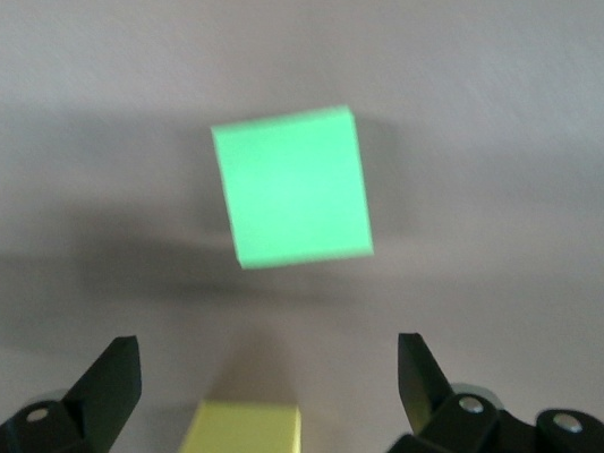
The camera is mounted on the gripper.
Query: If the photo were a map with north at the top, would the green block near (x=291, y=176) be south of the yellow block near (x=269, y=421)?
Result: no
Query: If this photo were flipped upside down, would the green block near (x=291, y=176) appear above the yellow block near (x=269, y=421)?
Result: no
